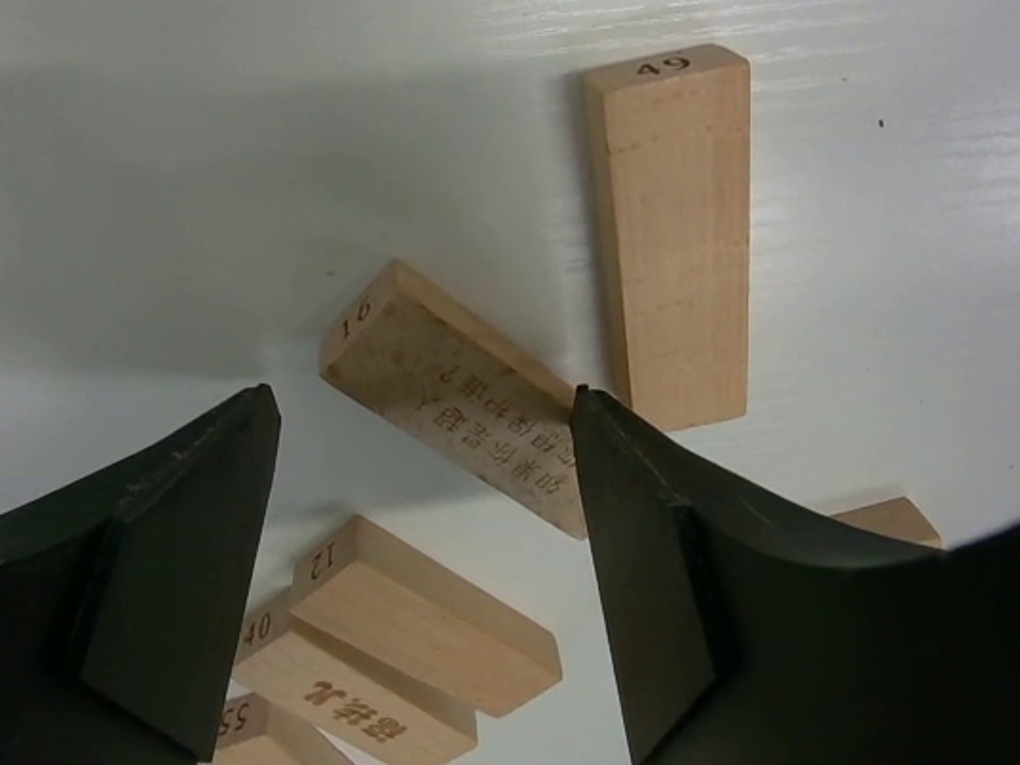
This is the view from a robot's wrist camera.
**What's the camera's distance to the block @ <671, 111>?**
122 millimetres.

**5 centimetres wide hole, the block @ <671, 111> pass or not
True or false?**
True.

